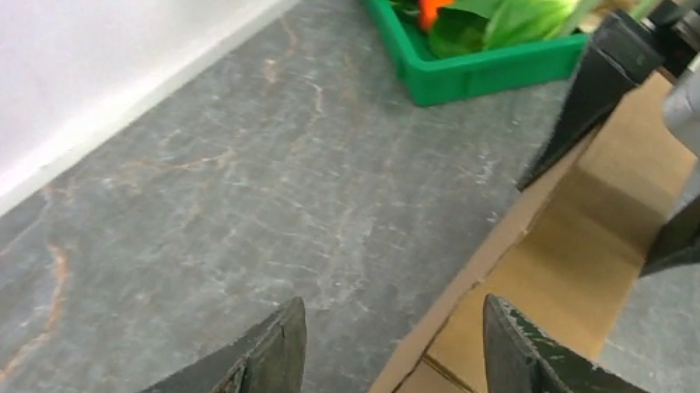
Input: Is the robot's tool lined up with the cardboard at pixel (x=564, y=255), allowing 5 centimeters of error? Yes or no?
Output: No.
Input: how far is the green tray at pixel (x=434, y=80) in front of gripper along the direction its pointing
Answer in cm. Just the number.
Output: 37.1
Input: If the hand keeps moving straight where it points, how far until the fingertips are level with the cardboard at pixel (x=564, y=255), in cm? Just the number.
Output: 6.5
Input: Which way should the end effector shift to line up with the green tray at pixel (x=434, y=80), left or right?
Output: right
